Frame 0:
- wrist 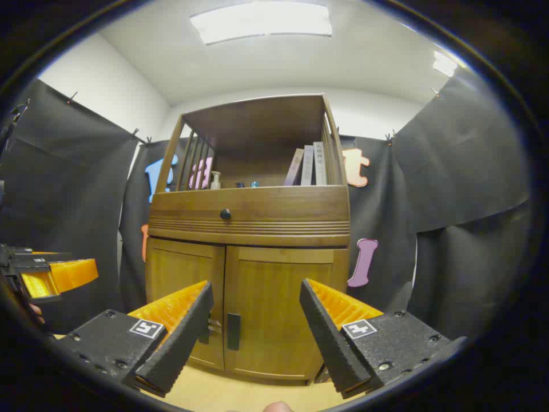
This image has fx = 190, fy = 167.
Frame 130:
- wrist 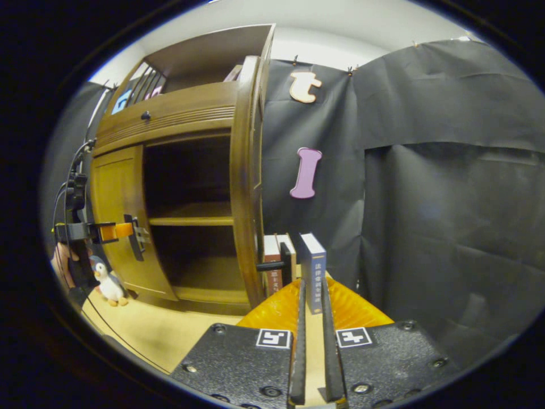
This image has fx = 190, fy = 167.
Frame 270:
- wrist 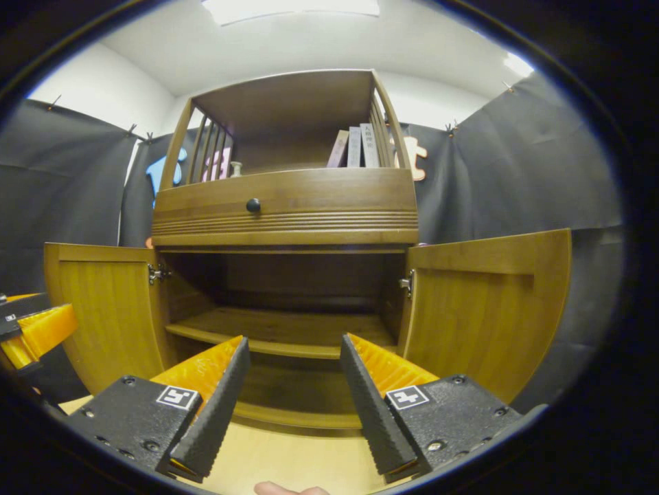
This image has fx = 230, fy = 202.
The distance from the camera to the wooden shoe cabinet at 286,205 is 14 inches.
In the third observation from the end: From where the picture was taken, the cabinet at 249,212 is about 16 inches away.
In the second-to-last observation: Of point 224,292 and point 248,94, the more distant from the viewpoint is point 224,292.
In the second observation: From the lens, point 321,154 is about 40 inches away.
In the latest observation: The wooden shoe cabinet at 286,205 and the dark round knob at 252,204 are 2 inches apart.
